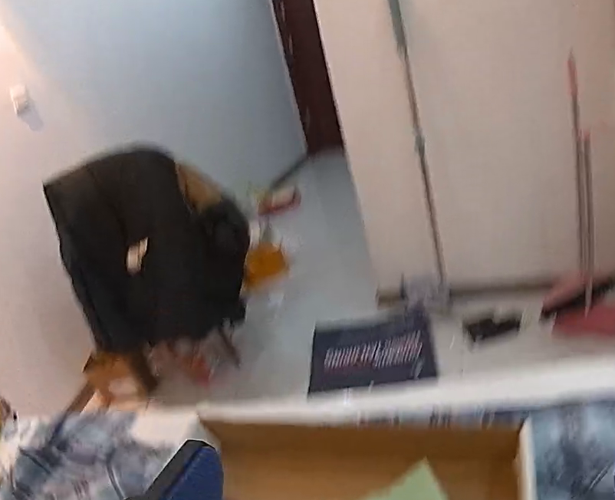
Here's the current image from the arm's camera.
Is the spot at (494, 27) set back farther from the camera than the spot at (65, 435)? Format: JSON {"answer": true}
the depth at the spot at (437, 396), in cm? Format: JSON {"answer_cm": 35.4}
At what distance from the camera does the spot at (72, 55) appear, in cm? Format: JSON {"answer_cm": 196.0}
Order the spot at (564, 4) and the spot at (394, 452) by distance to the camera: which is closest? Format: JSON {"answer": "spot at (394, 452)"}
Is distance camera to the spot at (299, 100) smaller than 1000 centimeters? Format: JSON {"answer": true}
